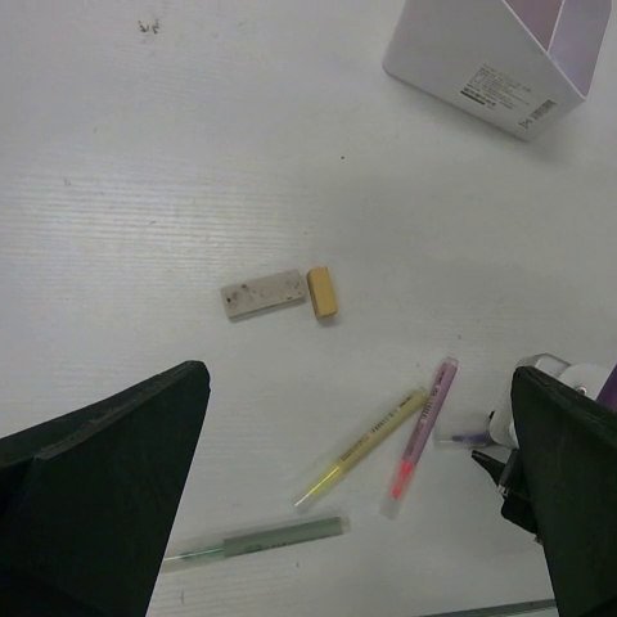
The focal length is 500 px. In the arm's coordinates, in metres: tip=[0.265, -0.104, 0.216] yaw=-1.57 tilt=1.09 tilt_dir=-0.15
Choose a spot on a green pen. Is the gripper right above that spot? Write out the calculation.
Green pen: pixel (265, 539)
Where the gripper would land: (286, 393)
Error right in the image: about -0.011 m
Error up in the image: about -0.093 m
Image right, in the arm's axes = (cos(yaw), sin(yaw)) = (cos(-1.57), sin(-1.57)) = (0.001, -1.000)
Image up, in the arm's axes = (-sin(yaw), cos(yaw)) = (1.000, 0.001)
Move = error right * image right + error up * image up = -0.011 * (0.001, -1.000) + (-0.093) * (1.000, 0.001) = (-0.093, 0.011) m
Goal = tip + move = (0.265, -0.104) + (-0.093, 0.011) = (0.172, -0.093) m
Distance to move = sqrt((-0.093)^2 + 0.011^2) = 0.094 m
Lined up (within 0.02 m)? 0.094 >= 0.02, so no
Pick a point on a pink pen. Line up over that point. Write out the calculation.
Pink pen: pixel (447, 369)
Where the gripper would land: (286, 393)
Error right in the image: about 0.115 m
Error up in the image: about 0.019 m
Image right, in the arm's axes = (cos(yaw), sin(yaw)) = (cos(-1.57), sin(-1.57)) = (0.001, -1.000)
Image up, in the arm's axes = (-sin(yaw), cos(yaw)) = (1.000, 0.001)
Move = error right * image right + error up * image up = 0.115 * (0.001, -1.000) + 0.019 * (1.000, 0.001) = (0.019, -0.115) m
Goal = tip + move = (0.265, -0.104) + (0.019, -0.115) = (0.284, -0.219) m
Distance to move = sqrt(0.019^2 + (-0.115)^2) = 0.117 m
Already lined up (within 0.02 m)? 0.117 >= 0.02, so no
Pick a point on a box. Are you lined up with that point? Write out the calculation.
Box: pixel (513, 63)
Where the gripper would land: (286, 393)
Error right in the image: about 0.135 m
Error up in the image: about 0.221 m
Image right, in the arm's axes = (cos(yaw), sin(yaw)) = (cos(-1.57), sin(-1.57)) = (0.001, -1.000)
Image up, in the arm's axes = (-sin(yaw), cos(yaw)) = (1.000, 0.001)
Move = error right * image right + error up * image up = 0.135 * (0.001, -1.000) + 0.221 * (1.000, 0.001) = (0.221, -0.135) m
Goal = tip + move = (0.265, -0.104) + (0.221, -0.135) = (0.486, -0.239) m
Distance to move = sqrt(0.221^2 + (-0.135)^2) = 0.259 m
Lined up (within 0.02 m)? 0.259 >= 0.02, so no
